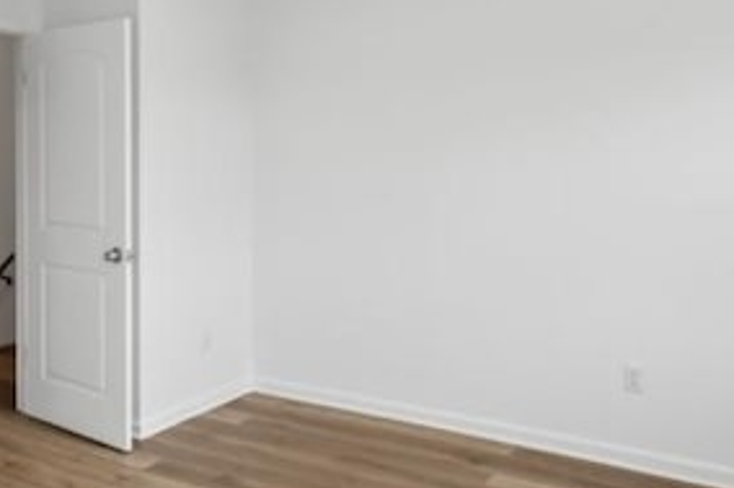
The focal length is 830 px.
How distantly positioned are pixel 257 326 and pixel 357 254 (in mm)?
828

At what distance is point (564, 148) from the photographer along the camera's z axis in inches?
163

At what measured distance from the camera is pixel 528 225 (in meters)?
4.26

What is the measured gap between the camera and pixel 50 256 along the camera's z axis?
13.6 ft

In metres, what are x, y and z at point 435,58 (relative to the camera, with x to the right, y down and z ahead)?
(0.34, -0.97, 4.37)

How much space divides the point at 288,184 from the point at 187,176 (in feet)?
2.27

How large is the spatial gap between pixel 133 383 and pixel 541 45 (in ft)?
8.43

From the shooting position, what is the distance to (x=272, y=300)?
195 inches

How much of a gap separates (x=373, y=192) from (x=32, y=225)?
185 centimetres

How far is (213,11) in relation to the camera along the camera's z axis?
4470 millimetres

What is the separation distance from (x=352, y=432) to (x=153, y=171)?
1.68 meters

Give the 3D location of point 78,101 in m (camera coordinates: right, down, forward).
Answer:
(-1.44, -0.71, 3.92)

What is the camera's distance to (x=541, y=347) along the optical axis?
430 cm

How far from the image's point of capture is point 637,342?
410 centimetres

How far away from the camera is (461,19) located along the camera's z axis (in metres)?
4.28

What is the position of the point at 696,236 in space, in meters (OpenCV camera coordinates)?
(1.37, -0.05, 3.94)

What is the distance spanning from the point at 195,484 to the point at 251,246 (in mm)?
1702

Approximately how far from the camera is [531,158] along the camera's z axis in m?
4.22
